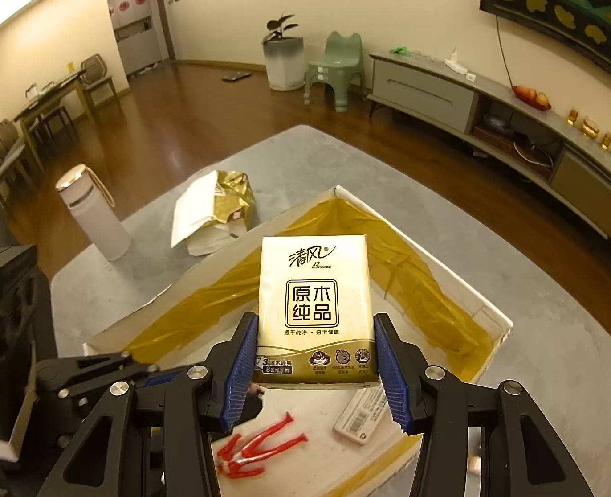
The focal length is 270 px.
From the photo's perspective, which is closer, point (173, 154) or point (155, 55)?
point (173, 154)

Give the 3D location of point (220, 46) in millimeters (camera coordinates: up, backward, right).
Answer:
(2518, -2631, -1085)

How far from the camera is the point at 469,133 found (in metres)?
1.12

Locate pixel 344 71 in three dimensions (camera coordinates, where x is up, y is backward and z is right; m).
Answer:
(1.114, -1.468, 0.242)

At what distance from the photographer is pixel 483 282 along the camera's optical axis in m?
0.33

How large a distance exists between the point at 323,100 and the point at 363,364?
2.06 m

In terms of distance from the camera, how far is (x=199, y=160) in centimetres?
144.6

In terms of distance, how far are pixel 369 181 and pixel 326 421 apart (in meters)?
0.39

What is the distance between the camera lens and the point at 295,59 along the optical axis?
1.80 metres

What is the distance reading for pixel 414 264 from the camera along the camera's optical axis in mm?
243

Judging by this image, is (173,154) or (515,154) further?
(173,154)

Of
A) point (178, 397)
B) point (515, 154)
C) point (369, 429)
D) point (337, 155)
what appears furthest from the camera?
point (515, 154)

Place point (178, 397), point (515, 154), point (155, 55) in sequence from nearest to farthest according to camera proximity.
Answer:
point (178, 397), point (515, 154), point (155, 55)

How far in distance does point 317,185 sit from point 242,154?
200 mm

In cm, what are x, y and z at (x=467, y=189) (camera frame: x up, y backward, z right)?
(28.2, -113.3, 77.3)

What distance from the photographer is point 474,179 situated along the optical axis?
46.38 inches

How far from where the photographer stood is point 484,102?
3.417 feet

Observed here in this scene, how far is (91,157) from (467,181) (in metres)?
2.83

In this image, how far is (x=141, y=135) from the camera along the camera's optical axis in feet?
5.98

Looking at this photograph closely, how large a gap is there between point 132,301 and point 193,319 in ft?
0.54

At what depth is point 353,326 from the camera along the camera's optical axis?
111mm

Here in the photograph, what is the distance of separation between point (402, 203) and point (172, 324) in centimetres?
38.2

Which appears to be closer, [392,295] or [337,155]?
[392,295]
